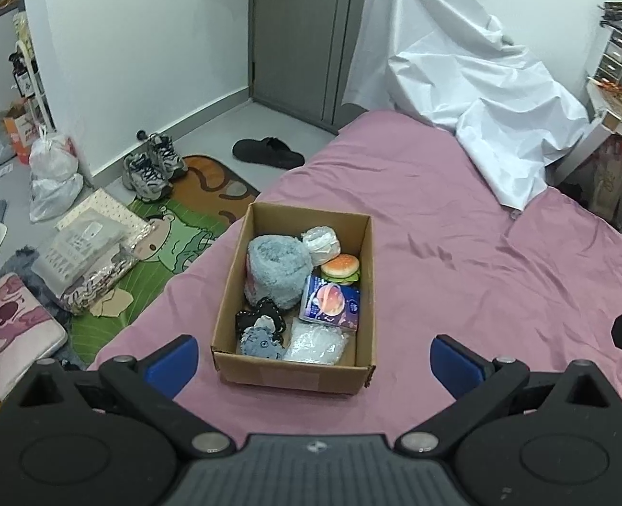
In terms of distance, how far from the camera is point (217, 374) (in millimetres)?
384

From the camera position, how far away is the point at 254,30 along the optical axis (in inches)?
55.75

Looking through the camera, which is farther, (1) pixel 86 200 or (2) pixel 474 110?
(1) pixel 86 200

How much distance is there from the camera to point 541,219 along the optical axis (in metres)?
0.58

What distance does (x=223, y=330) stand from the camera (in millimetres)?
343

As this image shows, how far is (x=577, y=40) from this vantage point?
27.72 inches

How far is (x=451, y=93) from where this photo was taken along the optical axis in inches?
30.09

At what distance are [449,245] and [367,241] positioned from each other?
179 millimetres

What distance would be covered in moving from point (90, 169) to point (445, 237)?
124.5 cm

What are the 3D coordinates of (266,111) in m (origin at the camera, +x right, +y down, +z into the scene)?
(-0.218, -0.687, 1.630)

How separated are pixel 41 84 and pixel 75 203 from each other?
50.4cm

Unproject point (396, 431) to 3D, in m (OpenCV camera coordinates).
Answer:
(0.095, 0.197, 0.353)

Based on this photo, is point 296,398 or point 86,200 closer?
point 296,398

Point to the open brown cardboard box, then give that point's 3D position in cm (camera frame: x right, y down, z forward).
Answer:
(293,372), at (-1.7, 11.1, 32.0)

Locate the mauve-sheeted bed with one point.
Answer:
(439,240)

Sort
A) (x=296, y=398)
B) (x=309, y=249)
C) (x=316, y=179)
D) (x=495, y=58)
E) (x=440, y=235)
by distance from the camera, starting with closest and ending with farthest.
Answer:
(x=296, y=398) < (x=309, y=249) < (x=440, y=235) < (x=316, y=179) < (x=495, y=58)

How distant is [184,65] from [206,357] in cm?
130.4

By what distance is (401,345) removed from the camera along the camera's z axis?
1.379 feet

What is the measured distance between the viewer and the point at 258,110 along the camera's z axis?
5.359 feet
